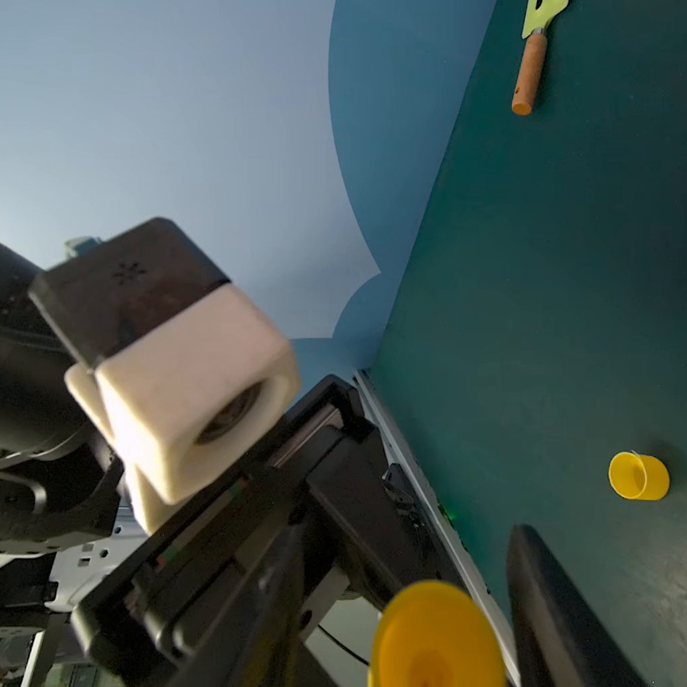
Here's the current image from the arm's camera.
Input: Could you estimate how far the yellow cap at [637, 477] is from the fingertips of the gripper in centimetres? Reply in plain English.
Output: From the fingertips, the distance to the yellow cap at [637, 477] comes to 24.7 centimeters.
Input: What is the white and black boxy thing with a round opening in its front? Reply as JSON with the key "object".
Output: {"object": "camera in a white and black housing"}
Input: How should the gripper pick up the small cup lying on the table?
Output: Grip it gently by its sides.
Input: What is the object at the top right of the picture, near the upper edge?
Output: It is a kitchen tool like a spatula, with a wooden handle and a light green head.
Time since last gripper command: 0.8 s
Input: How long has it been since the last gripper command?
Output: 0.8 s
